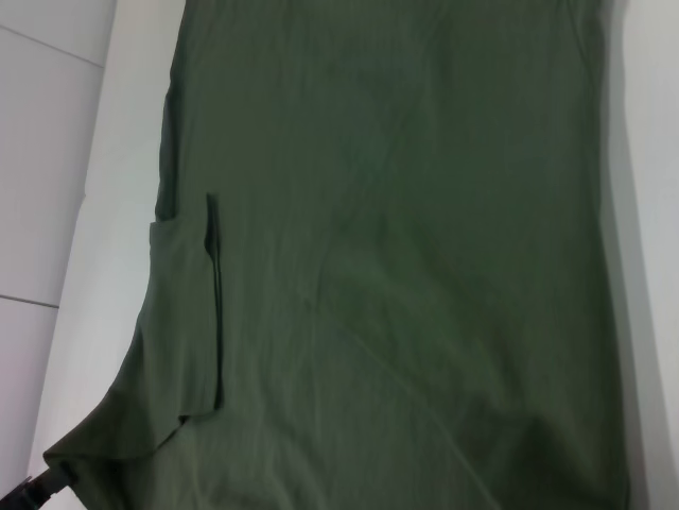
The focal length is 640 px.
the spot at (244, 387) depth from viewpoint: 16 in
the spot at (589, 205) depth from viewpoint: 10 in
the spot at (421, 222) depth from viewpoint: 12 in
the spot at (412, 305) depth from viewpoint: 12 in
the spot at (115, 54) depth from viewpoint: 38 in
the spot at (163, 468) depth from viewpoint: 20 in
